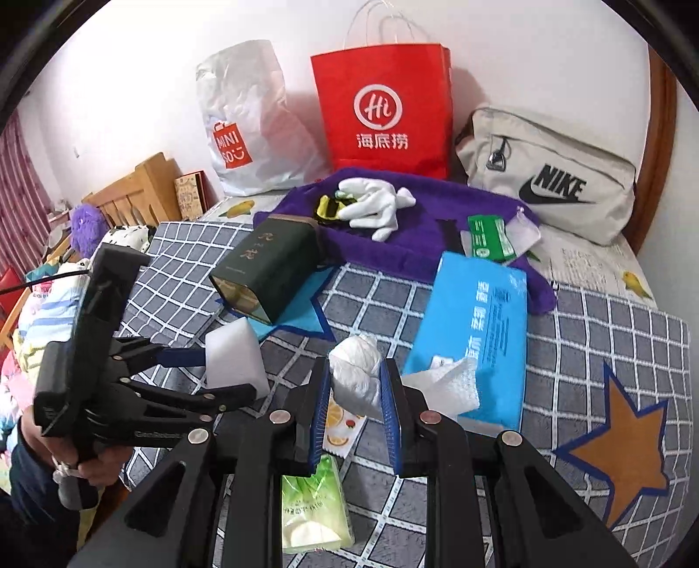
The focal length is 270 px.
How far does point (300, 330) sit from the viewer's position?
27.4cm

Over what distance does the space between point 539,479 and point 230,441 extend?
0.293 ft

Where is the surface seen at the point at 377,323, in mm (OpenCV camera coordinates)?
(22, 26, 270)

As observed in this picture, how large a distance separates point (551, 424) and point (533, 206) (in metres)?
0.331

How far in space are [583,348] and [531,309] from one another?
7.7cm

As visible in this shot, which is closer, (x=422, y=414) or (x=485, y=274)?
(x=422, y=414)

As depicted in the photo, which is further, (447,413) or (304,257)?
(304,257)

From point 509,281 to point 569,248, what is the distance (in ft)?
0.762

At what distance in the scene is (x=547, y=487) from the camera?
0.042 m

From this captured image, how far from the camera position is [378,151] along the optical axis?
43.5 centimetres

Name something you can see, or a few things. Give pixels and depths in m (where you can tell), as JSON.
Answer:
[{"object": "purple towel", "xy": [418, 245]}, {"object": "crumpled white tissue", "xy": [356, 375], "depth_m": 0.117}, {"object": "blue tissue pack", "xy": [472, 332], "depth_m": 0.180}]

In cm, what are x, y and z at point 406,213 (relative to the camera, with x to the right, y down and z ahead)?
(7.9, -12.9, 39.3)

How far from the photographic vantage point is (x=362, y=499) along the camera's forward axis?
6.29 inches

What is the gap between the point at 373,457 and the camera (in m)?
0.180

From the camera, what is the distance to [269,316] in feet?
0.897

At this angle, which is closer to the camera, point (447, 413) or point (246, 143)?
point (447, 413)

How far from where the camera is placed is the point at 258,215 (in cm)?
34.8

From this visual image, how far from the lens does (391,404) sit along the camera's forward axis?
8.7 centimetres
